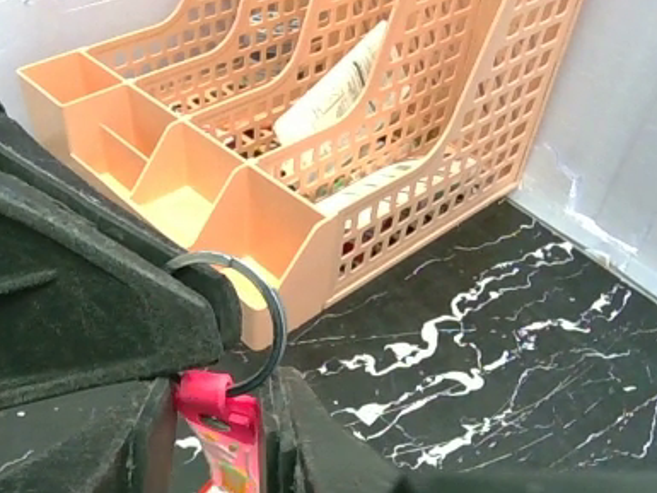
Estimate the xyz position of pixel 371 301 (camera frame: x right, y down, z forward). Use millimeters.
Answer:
(31, 42, 515)

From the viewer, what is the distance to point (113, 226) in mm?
133

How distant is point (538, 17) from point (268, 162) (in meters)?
0.217

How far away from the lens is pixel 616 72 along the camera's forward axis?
55.3 cm

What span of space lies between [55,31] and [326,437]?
63.0cm

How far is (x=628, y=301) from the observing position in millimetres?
540

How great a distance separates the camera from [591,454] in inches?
16.76

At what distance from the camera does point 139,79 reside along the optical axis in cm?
56.9

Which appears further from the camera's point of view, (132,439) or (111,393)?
(111,393)

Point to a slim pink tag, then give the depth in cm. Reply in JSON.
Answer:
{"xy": [229, 449], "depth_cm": 14.5}

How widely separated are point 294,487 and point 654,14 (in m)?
0.535

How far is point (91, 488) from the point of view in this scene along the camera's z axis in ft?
0.241

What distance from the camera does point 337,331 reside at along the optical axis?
1.595ft

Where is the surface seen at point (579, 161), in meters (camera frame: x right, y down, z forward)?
(0.210, -0.070, 0.600)

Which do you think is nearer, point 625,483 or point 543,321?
point 625,483

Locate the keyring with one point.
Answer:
(239,313)

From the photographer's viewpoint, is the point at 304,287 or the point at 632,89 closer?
the point at 304,287

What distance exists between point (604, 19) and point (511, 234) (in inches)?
6.95

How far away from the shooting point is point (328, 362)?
1.522ft
